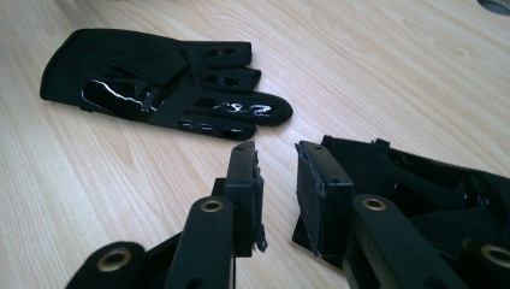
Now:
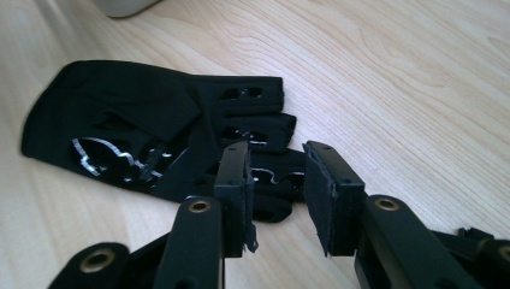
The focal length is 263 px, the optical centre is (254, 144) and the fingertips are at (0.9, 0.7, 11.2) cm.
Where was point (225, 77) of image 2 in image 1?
[207, 42]
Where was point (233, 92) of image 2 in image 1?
[213, 51]
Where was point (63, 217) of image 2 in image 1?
[77, 143]
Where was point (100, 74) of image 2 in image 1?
[104, 38]
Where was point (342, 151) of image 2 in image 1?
[294, 95]
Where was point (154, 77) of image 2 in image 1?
[150, 42]
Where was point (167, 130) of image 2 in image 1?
[162, 78]
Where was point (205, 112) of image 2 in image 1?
[191, 65]
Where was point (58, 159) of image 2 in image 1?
[72, 99]
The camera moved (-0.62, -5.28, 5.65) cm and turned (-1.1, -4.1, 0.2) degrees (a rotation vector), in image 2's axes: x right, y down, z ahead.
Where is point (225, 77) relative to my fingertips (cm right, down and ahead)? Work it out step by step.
Same point in image 1: (207, 42)
Lens distortion: small
Corrected for the turn = (207, 42) rotated by (1.1, 4.1, -0.2) degrees = (226, 37)
Parallax in y = 37 - 77 = -40 px
Pixels from centre = 37 - 144 = -107 px
Depth = (focal length * move down - pixels from centre * move ahead) / parallax = (263 * (-5.28) - (-107) * 5.65) / (-40) = (-1388.64 - (-604.55)) / (-40) = -784.09 / (-40) = 19.6 cm
Right of the camera = (x - centre x) * depth / focal length = (225 - 254) * 19.6 / 263 = -2.2 cm
Down from the camera = (y - centre y) * depth / focal length = (77 - 144) * 19.6 / 263 = -5.0 cm
Offset = (right, down, depth) - fingertips = (-2.2, -5.0, 19.6) - (0.9, 0.7, 11.2) = (-3.1, -5.7, 8.4) cm
Between the fingers? no
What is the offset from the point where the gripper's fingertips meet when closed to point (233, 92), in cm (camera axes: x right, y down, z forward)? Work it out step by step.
Same point in image 1: (213, 51)
Lens distortion: small
Corrected for the turn = (213, 51) rotated by (1.1, 4.1, -0.2) degrees = (232, 46)
Parallax in y = 46 - 92 = -46 px
Pixels from centre = 46 - 144 = -98 px
Depth = (focal length * move down - pixels from centre * move ahead) / parallax = (263 * (-5.28) - (-98) * 5.65) / (-46) = (-1388.64 - (-553.7)) / (-46) = -834.94 / (-46) = 18.2 cm
Right of the camera = (x - centre x) * depth / focal length = (233 - 254) * 18.2 / 263 = -1.5 cm
Down from the camera = (y - centre y) * depth / focal length = (92 - 144) * 18.2 / 263 = -3.6 cm
Offset = (right, down, depth) - fingertips = (-1.5, -3.6, 18.2) - (0.9, 0.7, 11.2) = (-2.4, -4.3, 7.0) cm
Between the fingers? no
